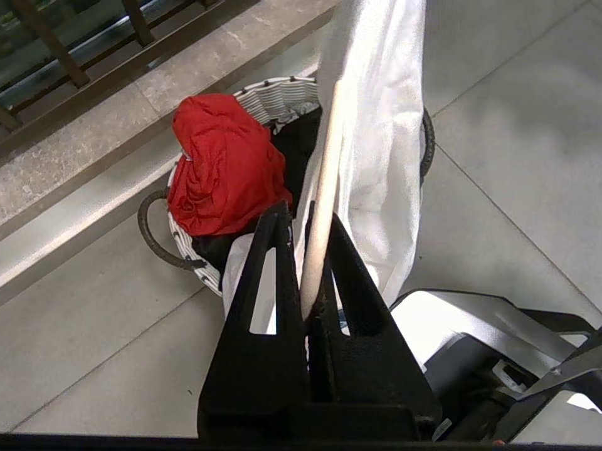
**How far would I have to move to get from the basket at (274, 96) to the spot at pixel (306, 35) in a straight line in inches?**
7.8 inches

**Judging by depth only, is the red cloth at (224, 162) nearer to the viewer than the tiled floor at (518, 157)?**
Yes

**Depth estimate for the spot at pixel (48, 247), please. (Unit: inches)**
31.0 inches

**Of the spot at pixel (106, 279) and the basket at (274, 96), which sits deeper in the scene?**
The spot at pixel (106, 279)

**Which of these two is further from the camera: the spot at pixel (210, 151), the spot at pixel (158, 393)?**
The spot at pixel (158, 393)

